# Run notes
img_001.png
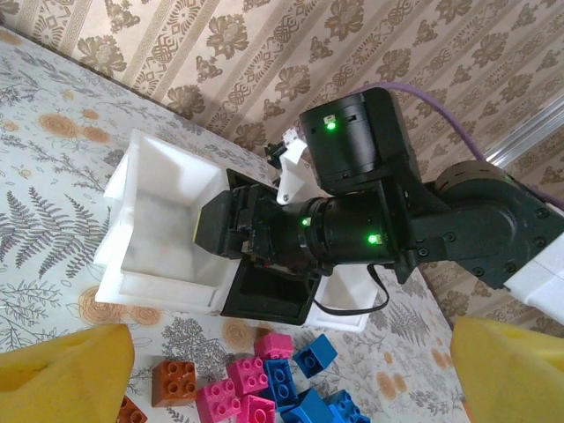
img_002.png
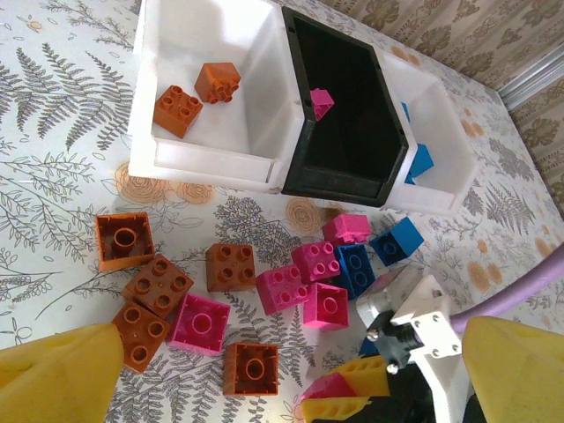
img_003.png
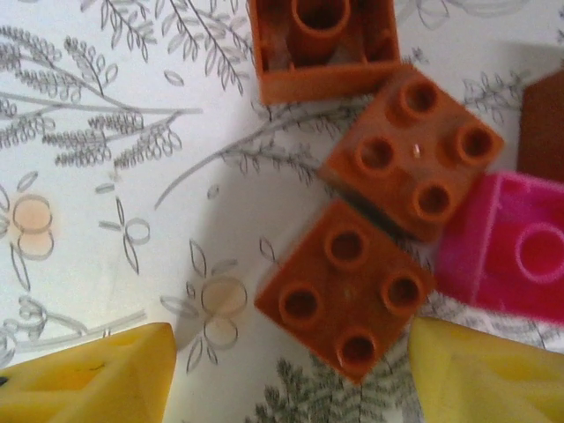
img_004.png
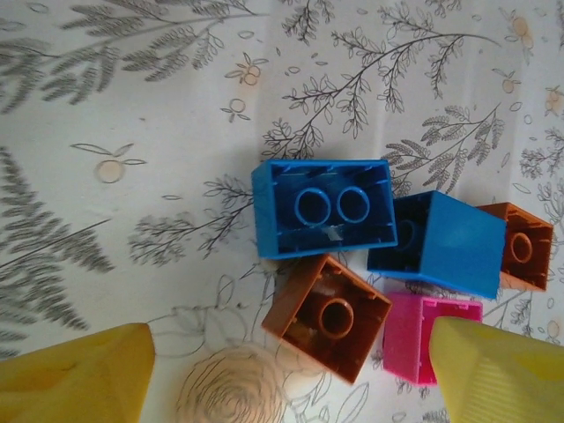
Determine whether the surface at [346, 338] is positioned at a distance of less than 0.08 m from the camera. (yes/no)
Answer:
No.
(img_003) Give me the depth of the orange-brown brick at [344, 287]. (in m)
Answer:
0.077 m.
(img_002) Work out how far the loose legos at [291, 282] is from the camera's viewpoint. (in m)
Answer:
0.271 m.
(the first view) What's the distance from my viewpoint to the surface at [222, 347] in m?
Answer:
0.364 m.
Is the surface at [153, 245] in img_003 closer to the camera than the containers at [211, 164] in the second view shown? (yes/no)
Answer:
Yes.
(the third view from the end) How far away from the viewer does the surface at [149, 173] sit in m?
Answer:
0.240 m.
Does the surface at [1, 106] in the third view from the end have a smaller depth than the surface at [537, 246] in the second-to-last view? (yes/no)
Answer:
No.
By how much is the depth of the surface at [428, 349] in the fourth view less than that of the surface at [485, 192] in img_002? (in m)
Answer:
0.415 m.
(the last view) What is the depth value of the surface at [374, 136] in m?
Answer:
0.155 m.
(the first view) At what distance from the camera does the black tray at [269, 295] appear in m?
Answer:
0.390 m.
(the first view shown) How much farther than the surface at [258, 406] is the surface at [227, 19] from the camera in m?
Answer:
0.188 m.
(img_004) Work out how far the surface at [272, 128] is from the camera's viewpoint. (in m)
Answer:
0.137 m.
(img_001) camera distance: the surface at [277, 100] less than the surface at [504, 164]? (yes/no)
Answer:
Yes.
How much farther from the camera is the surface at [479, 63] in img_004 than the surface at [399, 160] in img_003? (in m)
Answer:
0.107 m.
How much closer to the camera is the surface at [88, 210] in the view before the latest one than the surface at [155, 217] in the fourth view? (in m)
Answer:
0.023 m.
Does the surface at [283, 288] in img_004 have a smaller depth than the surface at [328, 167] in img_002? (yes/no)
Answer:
Yes.
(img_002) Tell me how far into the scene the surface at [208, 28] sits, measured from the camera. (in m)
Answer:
0.329 m.
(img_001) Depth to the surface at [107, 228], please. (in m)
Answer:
0.364 m.
